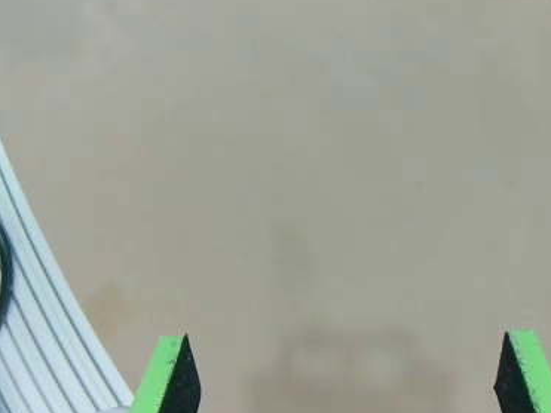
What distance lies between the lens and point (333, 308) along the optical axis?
45.4cm

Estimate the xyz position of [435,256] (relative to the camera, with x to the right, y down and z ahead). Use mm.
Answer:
(139, 44, 455)

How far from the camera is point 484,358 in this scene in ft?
1.393

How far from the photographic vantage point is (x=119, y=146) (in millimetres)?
521

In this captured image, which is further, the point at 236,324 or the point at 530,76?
the point at 530,76

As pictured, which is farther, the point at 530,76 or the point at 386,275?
the point at 530,76

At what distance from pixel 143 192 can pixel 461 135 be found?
12.01 inches

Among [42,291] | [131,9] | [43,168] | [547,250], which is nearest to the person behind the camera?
[547,250]

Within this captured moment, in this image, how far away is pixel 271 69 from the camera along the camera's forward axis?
0.524 m

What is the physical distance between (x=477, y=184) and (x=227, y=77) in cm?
26.3

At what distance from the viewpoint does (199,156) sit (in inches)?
19.97

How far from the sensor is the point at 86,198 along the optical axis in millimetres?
510

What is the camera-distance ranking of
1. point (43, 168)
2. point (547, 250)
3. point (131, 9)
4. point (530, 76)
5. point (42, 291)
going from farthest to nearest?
point (42, 291)
point (131, 9)
point (43, 168)
point (530, 76)
point (547, 250)

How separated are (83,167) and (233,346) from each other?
9.13 inches

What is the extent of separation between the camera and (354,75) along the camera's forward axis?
0.512m

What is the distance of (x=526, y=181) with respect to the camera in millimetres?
462

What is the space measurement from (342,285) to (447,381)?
123 millimetres

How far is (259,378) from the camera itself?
444mm

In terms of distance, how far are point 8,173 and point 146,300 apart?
1.208 ft

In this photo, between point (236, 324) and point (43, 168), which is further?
point (43, 168)

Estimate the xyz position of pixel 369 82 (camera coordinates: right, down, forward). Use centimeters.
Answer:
(8.9, -12.0, 50.8)

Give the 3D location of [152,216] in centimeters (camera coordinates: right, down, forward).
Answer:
(-11.6, 0.9, 49.7)

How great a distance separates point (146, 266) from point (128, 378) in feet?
0.336
